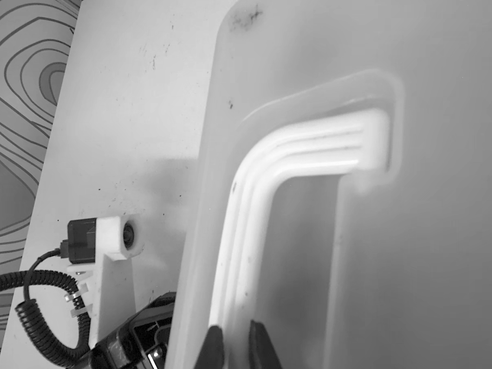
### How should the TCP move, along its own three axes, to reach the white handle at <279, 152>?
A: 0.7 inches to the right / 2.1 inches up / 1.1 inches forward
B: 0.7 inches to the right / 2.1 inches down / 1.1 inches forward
A: 0.7 inches to the right / 2.1 inches up / 1.1 inches forward

